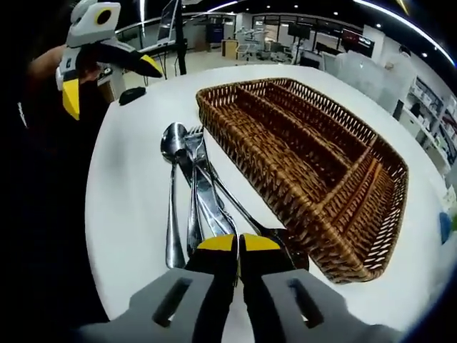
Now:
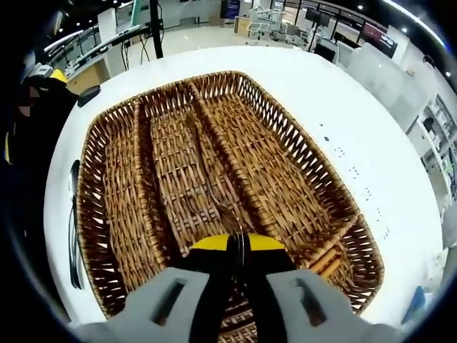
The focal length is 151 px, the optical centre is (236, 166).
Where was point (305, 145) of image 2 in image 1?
[341, 112]
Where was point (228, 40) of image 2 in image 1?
[219, 63]
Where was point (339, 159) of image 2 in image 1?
hidden
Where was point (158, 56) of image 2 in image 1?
[182, 73]
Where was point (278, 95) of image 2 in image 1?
hidden
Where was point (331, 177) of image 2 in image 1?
[358, 122]
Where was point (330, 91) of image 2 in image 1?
[333, 92]
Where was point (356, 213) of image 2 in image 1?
[375, 134]
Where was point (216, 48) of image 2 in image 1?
[243, 66]
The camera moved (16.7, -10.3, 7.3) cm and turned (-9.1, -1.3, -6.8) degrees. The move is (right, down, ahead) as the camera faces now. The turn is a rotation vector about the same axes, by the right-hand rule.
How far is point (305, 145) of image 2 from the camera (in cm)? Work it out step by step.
Match in image 1: (341, 112)
Lens distortion: too large to triangulate
Depth by eye: about 15.1 cm
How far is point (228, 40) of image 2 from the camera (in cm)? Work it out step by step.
Match in image 1: (219, 63)
Lens distortion: too large to triangulate
Depth by eye: about 285.8 cm
